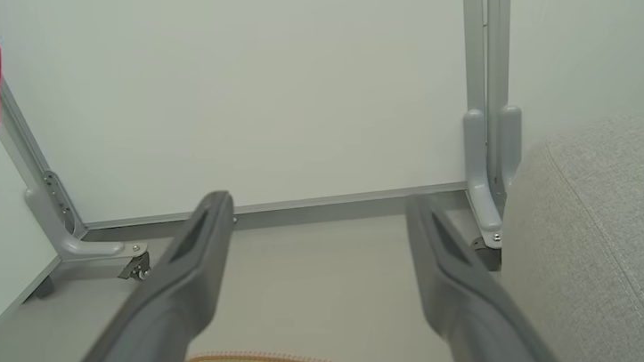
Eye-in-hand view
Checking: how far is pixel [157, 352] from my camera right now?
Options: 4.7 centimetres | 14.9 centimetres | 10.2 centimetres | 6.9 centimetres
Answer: 6.9 centimetres
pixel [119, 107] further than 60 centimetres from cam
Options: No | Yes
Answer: Yes
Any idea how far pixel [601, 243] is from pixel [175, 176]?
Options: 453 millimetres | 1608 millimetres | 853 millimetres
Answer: 853 millimetres
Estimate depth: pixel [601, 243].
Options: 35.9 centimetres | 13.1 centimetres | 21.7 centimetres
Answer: 35.9 centimetres
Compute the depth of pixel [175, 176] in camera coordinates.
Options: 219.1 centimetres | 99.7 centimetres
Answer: 99.7 centimetres
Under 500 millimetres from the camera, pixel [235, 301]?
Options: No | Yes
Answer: No
